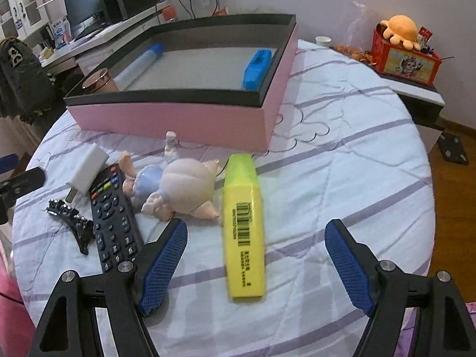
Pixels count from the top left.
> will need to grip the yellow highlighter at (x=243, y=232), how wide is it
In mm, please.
25 millimetres
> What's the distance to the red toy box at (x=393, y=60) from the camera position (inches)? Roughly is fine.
30 inches
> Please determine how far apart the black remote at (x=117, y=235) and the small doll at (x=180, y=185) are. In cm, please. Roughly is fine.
7 centimetres
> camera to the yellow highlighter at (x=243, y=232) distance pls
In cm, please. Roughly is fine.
13 centimetres
